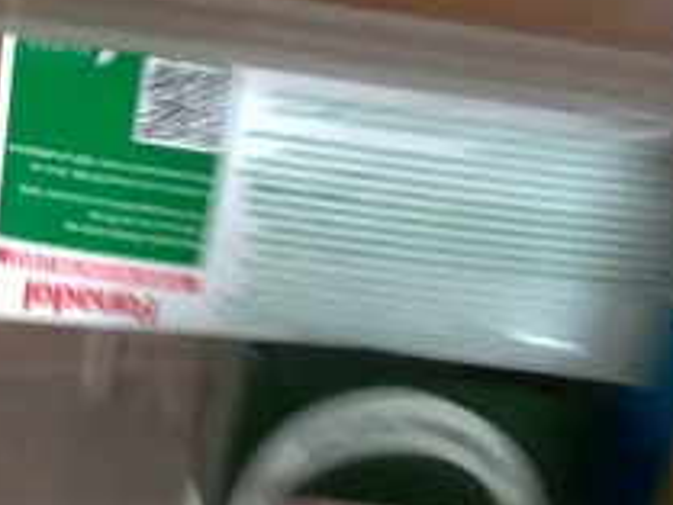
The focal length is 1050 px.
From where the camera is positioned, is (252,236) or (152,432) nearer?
(252,236)

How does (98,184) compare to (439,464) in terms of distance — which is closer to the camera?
(98,184)

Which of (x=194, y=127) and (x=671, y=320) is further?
(x=671, y=320)

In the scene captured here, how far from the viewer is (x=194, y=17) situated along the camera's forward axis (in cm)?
18.4

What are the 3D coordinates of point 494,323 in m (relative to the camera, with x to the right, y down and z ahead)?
(0.025, 0.012, 0.182)

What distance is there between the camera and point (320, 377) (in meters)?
0.18

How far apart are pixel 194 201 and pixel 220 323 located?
0.02 m

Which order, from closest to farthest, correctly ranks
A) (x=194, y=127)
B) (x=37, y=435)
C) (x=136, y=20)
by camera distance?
1. (x=194, y=127)
2. (x=136, y=20)
3. (x=37, y=435)

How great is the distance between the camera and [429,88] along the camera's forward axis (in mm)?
165

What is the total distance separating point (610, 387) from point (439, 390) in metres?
0.03

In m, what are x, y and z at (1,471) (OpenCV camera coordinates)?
(-0.068, 0.045, 0.204)

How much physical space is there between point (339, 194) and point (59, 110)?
4.5 centimetres

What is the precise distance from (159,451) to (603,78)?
4.43 inches

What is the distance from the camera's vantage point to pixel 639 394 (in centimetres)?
19.7

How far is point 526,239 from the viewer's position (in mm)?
178

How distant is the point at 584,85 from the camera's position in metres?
0.21

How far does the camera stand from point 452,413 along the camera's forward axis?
0.618 feet

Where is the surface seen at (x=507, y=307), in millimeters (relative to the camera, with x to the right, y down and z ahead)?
(27, 9, 182)

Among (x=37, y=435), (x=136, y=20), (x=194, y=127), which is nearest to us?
(x=194, y=127)

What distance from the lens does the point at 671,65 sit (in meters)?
0.21

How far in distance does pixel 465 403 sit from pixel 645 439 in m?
0.04

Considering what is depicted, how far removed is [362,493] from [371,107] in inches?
2.76

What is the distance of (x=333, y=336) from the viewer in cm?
17.7
